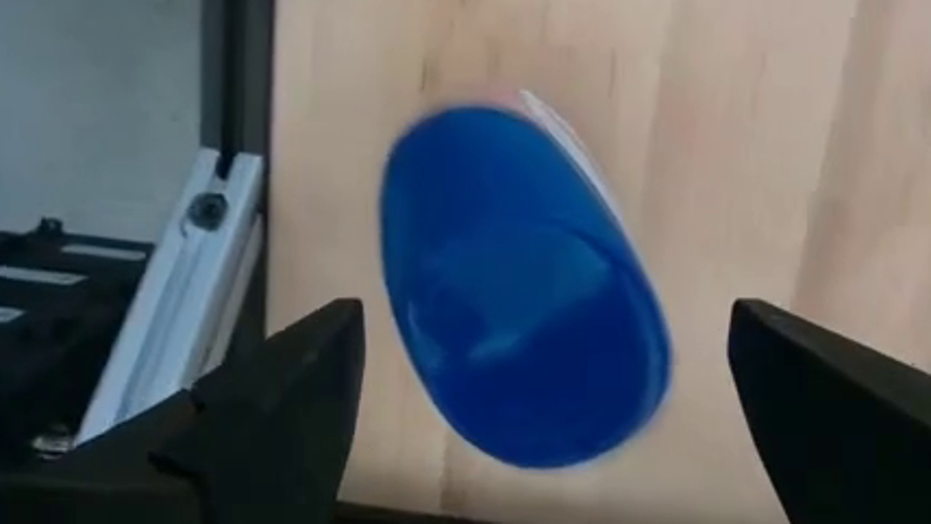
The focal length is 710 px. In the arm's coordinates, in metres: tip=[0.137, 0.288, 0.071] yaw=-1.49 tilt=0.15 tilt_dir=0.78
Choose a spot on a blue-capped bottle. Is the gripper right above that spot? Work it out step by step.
Blue-capped bottle: pixel (527, 320)
Going straight down, the gripper lands at: (555, 326)
Error right in the image ~ -0.004 m
Error up in the image ~ 0.001 m
Image right, in the arm's axes = (cos(yaw), sin(yaw)) = (cos(-1.49), sin(-1.49)) = (0.081, -0.997)
Image up, in the arm's axes = (-sin(yaw), cos(yaw)) = (0.997, 0.081)
Move = error right * image right + error up * image up = -0.004 * (0.081, -0.997) + 0.001 * (0.997, 0.081) = (0.001, 0.004) m
Target = tip + move = (0.137, 0.288) + (0.001, 0.004) = (0.138, 0.292) m
Distance to move = sqrt(0.001**2 + 0.004**2) = 0.004 m
Lined up (within 0.02 m)? 0.004 < 0.02, so yes
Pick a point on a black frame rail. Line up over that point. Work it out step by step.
Black frame rail: pixel (240, 92)
Going straight down, the gripper lands at: (555, 326)
Error right in the image ~ -0.088 m
Error up in the image ~ 0.028 m
Image right, in the arm's axes = (cos(yaw), sin(yaw)) = (cos(-1.49), sin(-1.49)) = (0.081, -0.997)
Image up, in the arm's axes = (-sin(yaw), cos(yaw)) = (0.997, 0.081)
Move = error right * image right + error up * image up = -0.088 * (0.081, -0.997) + 0.028 * (0.997, 0.081) = (0.021, 0.090) m
Target = tip + move = (0.137, 0.288) + (0.021, 0.090) = (0.158, 0.378) m
Distance to move = sqrt(0.021**2 + 0.090**2) = 0.092 m
Lined up before moving (within 0.02 m)? 0.092 >= 0.02, so no
